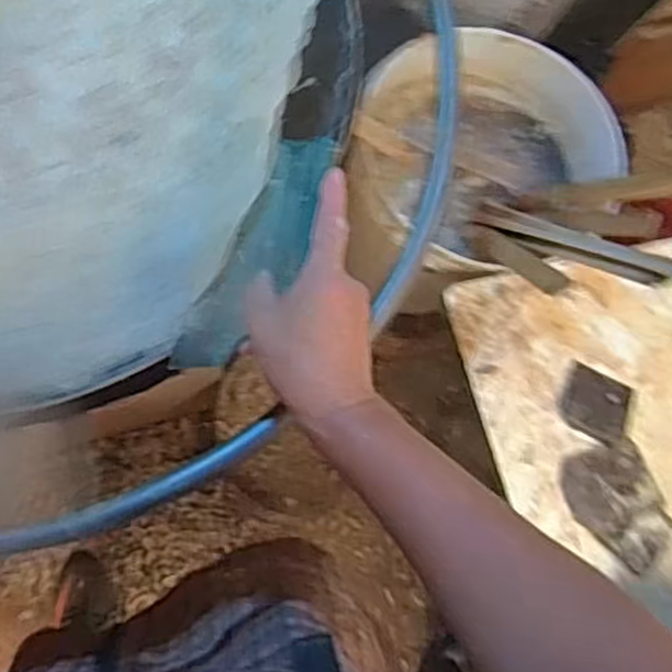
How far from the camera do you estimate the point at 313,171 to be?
0.49 meters

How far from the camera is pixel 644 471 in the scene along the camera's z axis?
79.0 centimetres

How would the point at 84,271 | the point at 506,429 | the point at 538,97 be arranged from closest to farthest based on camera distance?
the point at 84,271 < the point at 506,429 < the point at 538,97

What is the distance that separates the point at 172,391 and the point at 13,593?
42.3 centimetres

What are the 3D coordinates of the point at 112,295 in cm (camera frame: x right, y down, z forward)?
(-16.8, -3.0, 53.9)

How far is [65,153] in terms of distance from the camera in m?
0.55

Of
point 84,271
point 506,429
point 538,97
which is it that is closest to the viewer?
point 84,271

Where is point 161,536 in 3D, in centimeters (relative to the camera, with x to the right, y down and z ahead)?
(-30.7, 33.5, 132.2)

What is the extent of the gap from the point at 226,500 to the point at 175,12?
3.066 feet

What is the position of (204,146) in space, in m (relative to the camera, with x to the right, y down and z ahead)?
(-0.104, -0.151, 0.566)

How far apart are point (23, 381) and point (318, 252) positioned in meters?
0.24

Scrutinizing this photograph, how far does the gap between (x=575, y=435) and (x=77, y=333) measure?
0.48 meters

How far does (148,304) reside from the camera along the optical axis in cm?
54.3

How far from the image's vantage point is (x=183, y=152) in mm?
564

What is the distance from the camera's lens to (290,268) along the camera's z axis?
1.565 feet

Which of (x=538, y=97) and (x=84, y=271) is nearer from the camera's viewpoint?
(x=84, y=271)

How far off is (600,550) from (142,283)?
0.48 metres

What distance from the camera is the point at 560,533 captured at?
0.75 m

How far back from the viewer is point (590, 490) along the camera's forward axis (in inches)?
30.19

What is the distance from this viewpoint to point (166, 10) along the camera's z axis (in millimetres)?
584

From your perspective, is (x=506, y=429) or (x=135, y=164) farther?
(x=506, y=429)

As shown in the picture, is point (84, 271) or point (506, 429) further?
point (506, 429)

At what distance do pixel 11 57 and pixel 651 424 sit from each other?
67.7 centimetres
